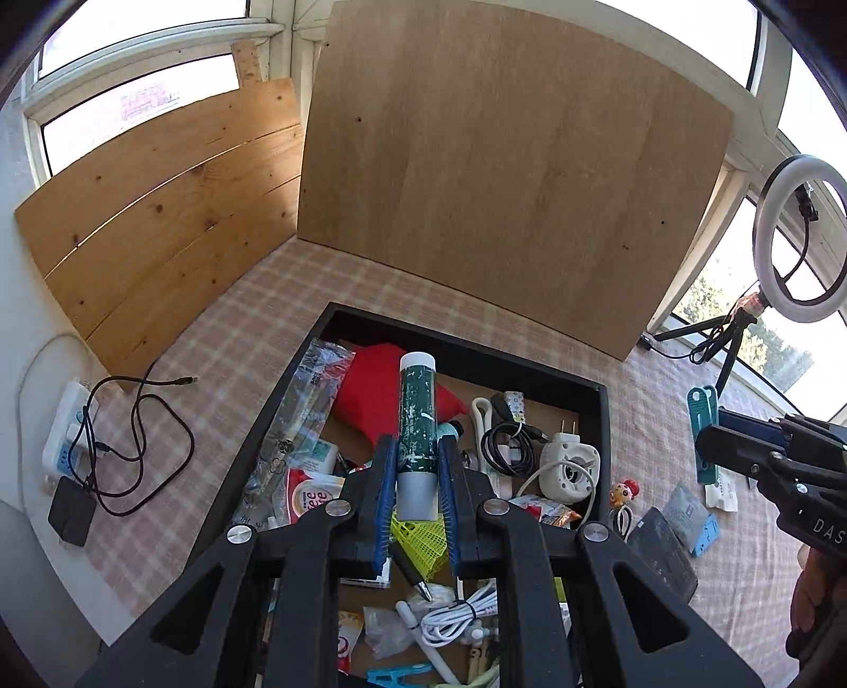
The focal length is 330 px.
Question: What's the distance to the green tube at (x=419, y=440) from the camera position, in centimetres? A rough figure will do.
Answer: Looks like 12 centimetres.

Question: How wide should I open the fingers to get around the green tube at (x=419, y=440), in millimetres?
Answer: Roughly 14 millimetres.

